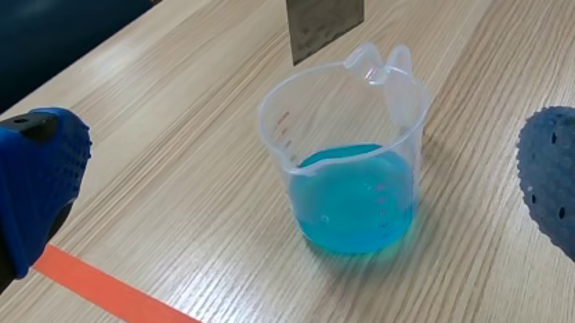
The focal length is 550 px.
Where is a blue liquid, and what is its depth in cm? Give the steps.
Pixel: (354, 207)
Edge pixels: (298, 221), (412, 193)
Size in pixels = sqrt((412 - 298)**2 + (221 - 193)**2) = 117 px
Real size ~ 6.7 cm
Distance from the camera = focal length * real size / size in pixels = 550 * 6.7 / 117 = 31.5 cm
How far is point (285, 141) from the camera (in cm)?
32.8
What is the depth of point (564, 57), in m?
0.432
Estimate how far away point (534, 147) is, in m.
0.094
